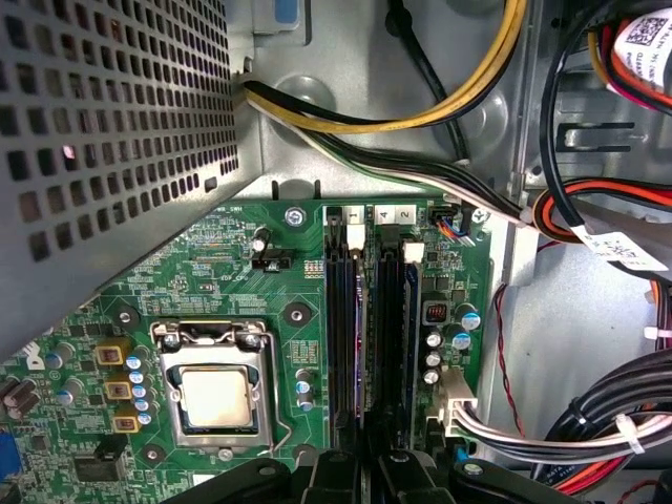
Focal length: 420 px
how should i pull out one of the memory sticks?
with the power off, open the latch on its slot, then hold the stick by its edges and lift it straight out.
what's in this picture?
it's the inside of an open computer case, with a green circuit board, a processor in its socket, memory sticks, bundles of cables and a perforated metal box, plus a black gripper at the bottom edge.
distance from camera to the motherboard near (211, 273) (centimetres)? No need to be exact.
18 centimetres
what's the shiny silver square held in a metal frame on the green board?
that's the cpu, sitting in its socket.
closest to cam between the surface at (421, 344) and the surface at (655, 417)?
The surface at (655, 417)
